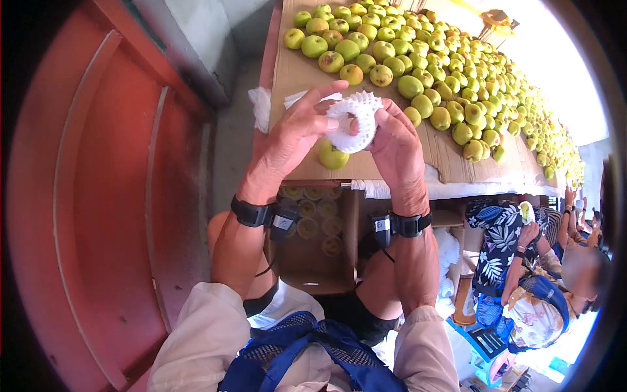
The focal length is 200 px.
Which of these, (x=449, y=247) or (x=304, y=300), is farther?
(x=449, y=247)

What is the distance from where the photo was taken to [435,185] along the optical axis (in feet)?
1.412

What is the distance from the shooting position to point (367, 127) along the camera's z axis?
8.92 inches

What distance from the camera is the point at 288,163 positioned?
27.8 centimetres

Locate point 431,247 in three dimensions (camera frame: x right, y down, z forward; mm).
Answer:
(203, 75, 291)

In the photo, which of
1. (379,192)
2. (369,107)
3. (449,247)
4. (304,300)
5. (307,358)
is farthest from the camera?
(449,247)

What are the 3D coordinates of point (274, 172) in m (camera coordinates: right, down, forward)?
(-0.050, -0.041, 0.267)

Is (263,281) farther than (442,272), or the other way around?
(442,272)

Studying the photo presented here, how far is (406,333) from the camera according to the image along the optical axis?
10.32 inches

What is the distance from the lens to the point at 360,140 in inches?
9.15

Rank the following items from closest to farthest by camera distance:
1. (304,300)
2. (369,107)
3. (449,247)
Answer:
(369,107), (304,300), (449,247)

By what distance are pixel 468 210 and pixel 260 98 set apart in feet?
2.695

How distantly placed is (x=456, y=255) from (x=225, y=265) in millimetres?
769

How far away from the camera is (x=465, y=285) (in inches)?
24.35

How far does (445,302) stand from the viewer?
0.573 m

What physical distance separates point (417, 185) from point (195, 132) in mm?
832

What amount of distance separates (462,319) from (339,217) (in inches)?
30.59

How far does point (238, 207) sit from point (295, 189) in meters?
0.467

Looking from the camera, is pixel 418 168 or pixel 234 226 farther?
pixel 234 226

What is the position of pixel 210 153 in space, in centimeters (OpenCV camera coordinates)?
(-44.4, -21.9, 78.0)

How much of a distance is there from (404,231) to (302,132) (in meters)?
0.216

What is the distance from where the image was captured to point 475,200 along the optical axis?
23.09 inches

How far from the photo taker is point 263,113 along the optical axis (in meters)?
0.414
